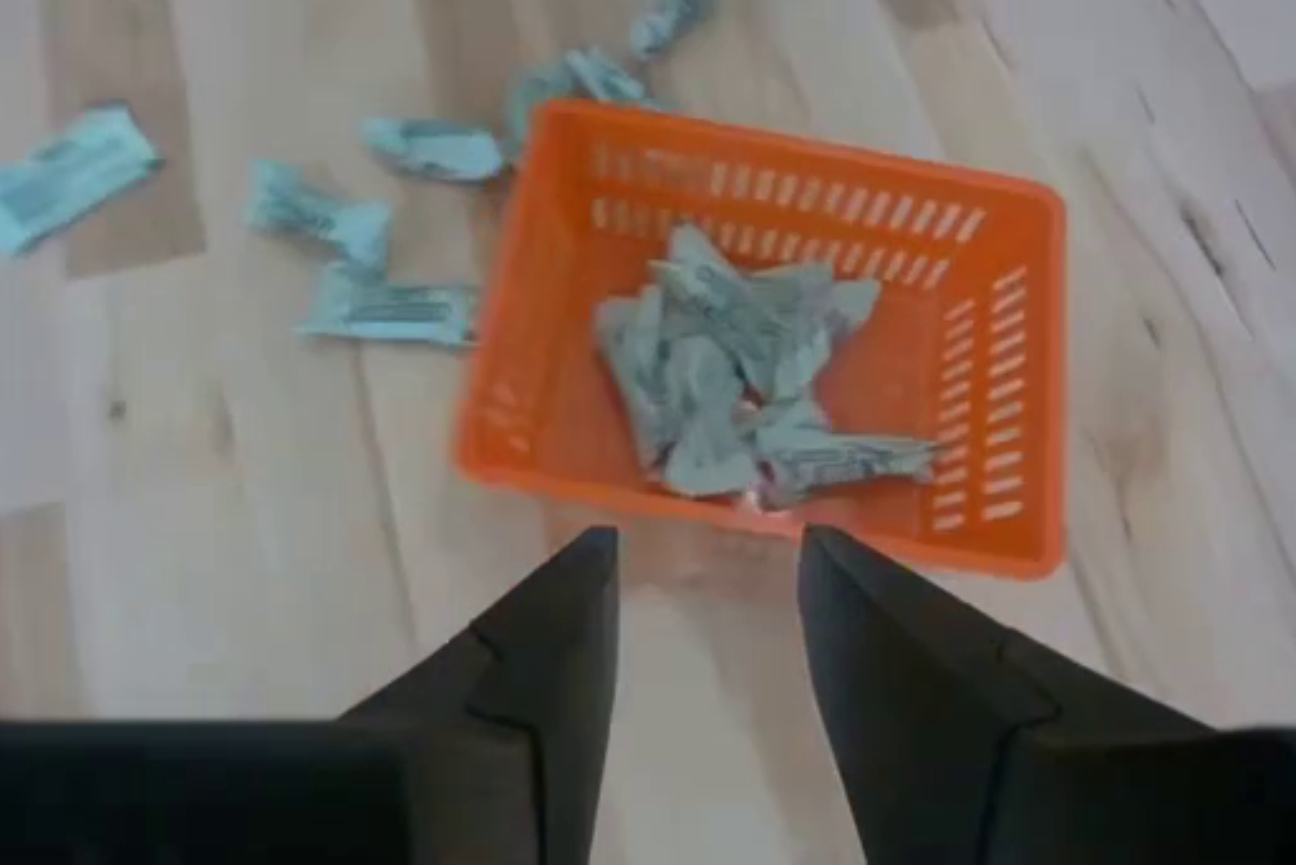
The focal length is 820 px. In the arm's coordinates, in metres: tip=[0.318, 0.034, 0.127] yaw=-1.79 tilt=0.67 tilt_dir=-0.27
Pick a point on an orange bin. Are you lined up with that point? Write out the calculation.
Orange bin: pixel (946, 371)
Spot straight below the gripper: (646, 626)
Error right in the picture ≈ 0.096 m
Error up in the picture ≈ 0.080 m
Picture right, in the arm's axes = (cos(yaw), sin(yaw)) = (cos(-1.79), sin(-1.79)) = (-0.217, -0.976)
Picture up, in the arm's axes = (-sin(yaw), cos(yaw)) = (0.976, -0.217)
Move = error right · picture right + error up · picture up = 0.096 · (-0.217, -0.976) + 0.080 · (0.976, -0.217) = (0.057, -0.111) m
Goal = tip + move = (0.318, 0.034) + (0.057, -0.111) = (0.375, -0.077) m
Length of the move = √(0.057² + (-0.111)²) = 0.125 m
Lined up (within 0.02 m)? 0.125 ≥ 0.02, so no
